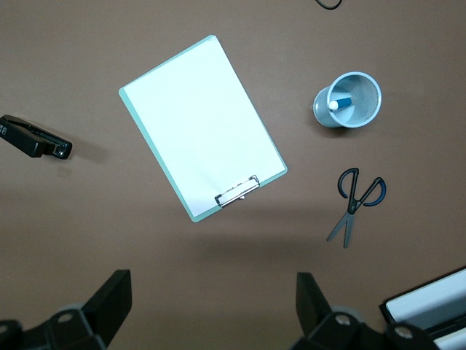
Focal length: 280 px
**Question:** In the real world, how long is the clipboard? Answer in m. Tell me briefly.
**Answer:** The estimated length of the clipboard is 0.310 metres.

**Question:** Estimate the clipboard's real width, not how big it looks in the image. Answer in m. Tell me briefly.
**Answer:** Edge to edge, the clipboard spans 0.220 metres.

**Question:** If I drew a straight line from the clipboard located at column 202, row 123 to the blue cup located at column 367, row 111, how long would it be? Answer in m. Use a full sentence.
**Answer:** Measured in 3D, the distance from the clipboard to the blue cup is 0.305 metres.

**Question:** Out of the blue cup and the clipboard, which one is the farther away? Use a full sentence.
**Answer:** In terms of distance to the camera, between the blue cup and the clipboard the larger belongs to the clipboard.

